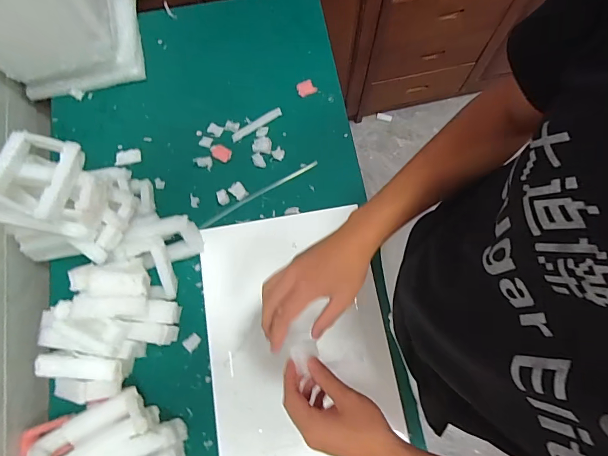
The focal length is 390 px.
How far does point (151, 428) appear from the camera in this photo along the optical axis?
563mm

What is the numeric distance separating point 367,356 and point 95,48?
71.8 cm

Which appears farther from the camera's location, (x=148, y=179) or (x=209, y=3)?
(x=209, y=3)

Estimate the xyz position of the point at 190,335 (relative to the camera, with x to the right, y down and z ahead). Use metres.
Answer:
(-0.191, 0.181, 0.660)

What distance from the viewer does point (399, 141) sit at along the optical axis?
1530mm

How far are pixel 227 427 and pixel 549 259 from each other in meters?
0.568

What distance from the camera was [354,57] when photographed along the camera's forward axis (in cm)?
121.6

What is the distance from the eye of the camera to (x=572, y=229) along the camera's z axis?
21.6 centimetres

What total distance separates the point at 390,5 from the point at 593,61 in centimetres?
98.3

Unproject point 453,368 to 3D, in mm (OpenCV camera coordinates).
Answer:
(136, 128, 356)

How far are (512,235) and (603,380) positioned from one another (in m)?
0.097

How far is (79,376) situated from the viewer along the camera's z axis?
567mm

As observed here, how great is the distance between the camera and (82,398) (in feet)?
1.835

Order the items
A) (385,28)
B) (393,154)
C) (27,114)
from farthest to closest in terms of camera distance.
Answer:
(393,154) > (385,28) > (27,114)

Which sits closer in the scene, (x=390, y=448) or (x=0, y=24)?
(x=390, y=448)

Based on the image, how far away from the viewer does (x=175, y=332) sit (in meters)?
0.648

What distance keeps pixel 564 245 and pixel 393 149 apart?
1.354 m

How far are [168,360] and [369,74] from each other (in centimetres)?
107.3

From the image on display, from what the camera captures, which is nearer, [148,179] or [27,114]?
[148,179]

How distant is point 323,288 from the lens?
40.9 centimetres

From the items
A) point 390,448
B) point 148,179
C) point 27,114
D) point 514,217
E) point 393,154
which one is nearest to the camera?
point 514,217

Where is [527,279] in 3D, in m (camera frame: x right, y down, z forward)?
(0.146, 0.034, 0.255)

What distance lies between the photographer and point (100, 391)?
0.568m
